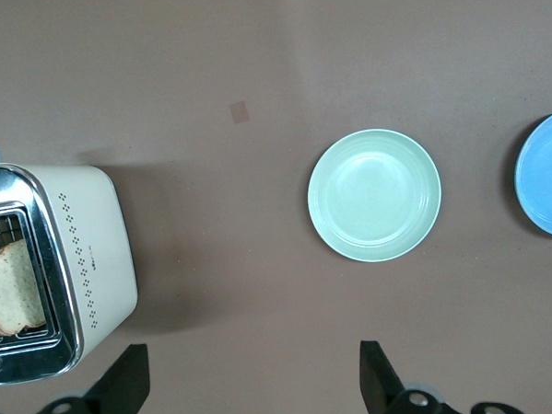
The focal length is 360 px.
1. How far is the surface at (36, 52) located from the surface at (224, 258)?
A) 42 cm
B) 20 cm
A
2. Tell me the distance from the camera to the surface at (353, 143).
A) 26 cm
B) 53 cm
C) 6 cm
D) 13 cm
B
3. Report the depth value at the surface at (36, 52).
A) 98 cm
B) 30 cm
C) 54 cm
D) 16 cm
C
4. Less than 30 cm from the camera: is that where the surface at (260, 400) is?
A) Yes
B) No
B
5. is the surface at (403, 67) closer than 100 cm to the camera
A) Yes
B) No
A
